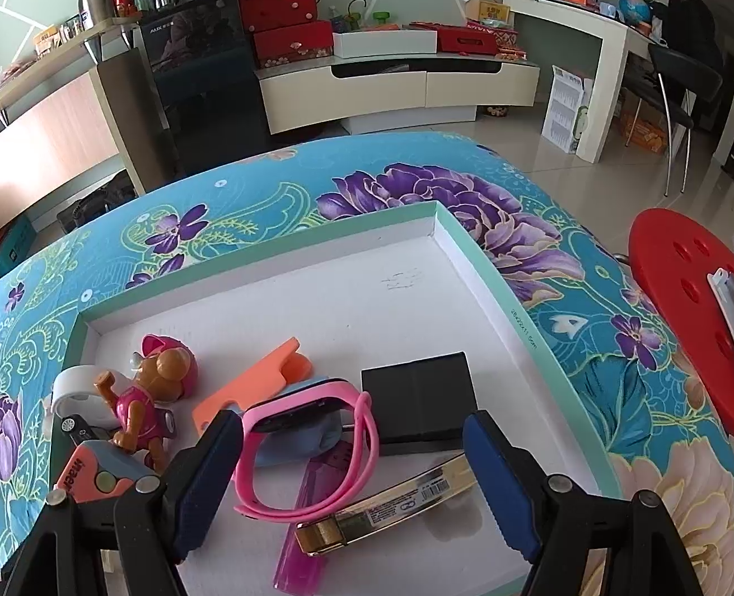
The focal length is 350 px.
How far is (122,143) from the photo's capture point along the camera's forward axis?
68.3 centimetres

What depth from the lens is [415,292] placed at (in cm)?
22.1

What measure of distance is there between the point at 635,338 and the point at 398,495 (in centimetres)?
19.7

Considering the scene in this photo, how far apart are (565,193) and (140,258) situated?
4.377ft

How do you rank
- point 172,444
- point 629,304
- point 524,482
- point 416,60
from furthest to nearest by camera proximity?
point 416,60 > point 629,304 > point 172,444 > point 524,482

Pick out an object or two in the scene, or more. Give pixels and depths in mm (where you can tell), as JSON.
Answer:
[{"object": "red stool", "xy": [699, 320]}, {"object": "toy bear", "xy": [150, 393], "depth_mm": 149}, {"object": "pink watch", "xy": [307, 444], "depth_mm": 132}, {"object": "gold clip", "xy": [391, 505], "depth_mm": 117}, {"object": "purple lighter", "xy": [302, 572], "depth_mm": 112}, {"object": "black box", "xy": [419, 396], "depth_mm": 146}]

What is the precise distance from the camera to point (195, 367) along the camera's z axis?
0.178 metres

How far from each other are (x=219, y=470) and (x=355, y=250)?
7.28 inches

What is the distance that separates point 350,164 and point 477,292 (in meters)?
0.190

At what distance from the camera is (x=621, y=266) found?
23.7 cm

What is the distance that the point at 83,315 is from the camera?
0.645ft

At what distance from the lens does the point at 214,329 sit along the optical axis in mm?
211

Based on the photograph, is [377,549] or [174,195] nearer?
[377,549]

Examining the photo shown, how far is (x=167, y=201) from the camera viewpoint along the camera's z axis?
1.023ft

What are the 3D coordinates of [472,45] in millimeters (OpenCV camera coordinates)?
(480, -1141, 1178)

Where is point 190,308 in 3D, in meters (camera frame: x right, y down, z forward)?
(-0.127, 0.006, 0.224)

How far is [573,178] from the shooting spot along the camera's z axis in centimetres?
118.6

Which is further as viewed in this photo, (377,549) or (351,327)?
(351,327)
